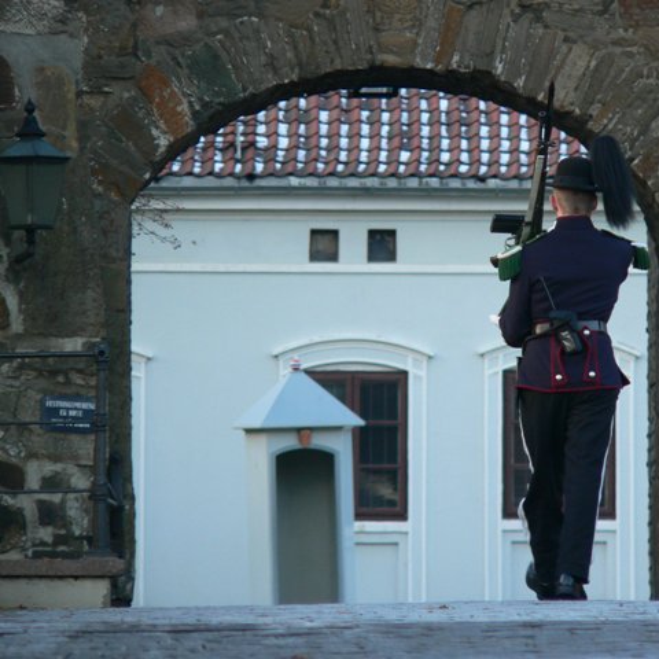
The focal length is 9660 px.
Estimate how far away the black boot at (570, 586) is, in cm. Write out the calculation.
Endpoints: (553, 593), (586, 593)
True span ≈ 14.3 cm
Span in pixels = 586 - 553 = 33 px
Depth = focal length * true span / span in pixels = 9660 * 14.3 / 33 = 4186.0 cm
